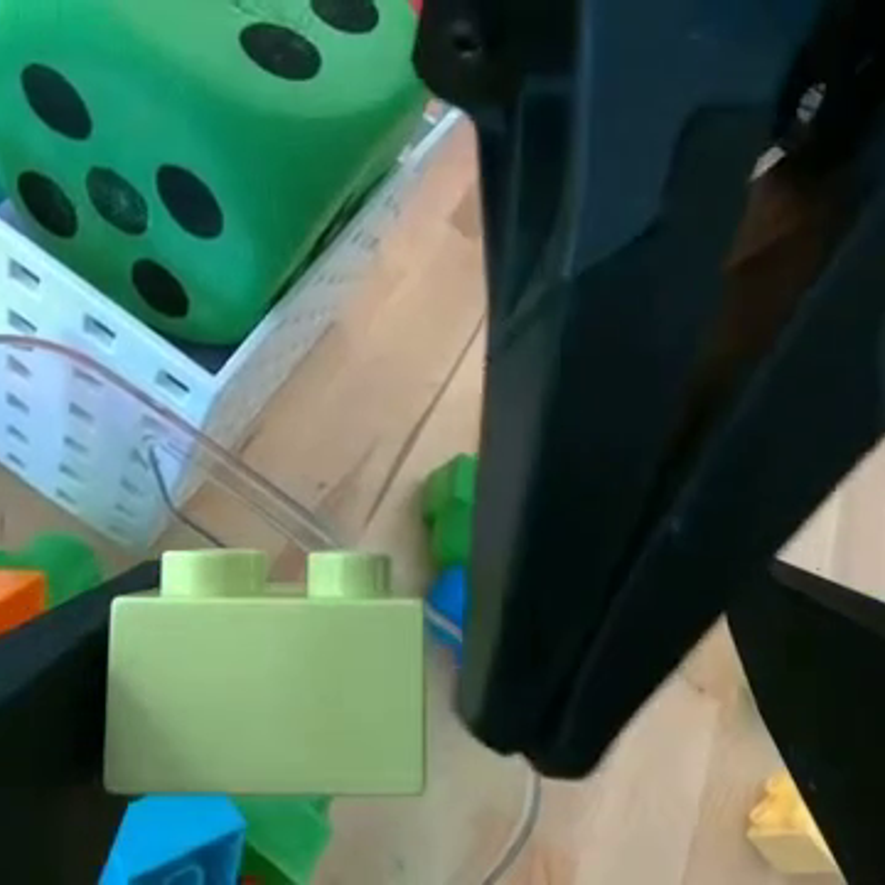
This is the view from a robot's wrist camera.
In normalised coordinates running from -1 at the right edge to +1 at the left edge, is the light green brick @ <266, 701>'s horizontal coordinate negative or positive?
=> positive
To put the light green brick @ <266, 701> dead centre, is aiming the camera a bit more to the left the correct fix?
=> yes
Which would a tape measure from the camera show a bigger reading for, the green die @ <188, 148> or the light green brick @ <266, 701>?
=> the green die
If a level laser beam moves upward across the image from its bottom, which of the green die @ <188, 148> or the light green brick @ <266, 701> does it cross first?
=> the light green brick
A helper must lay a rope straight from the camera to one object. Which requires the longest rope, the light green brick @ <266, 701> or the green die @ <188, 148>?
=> the green die
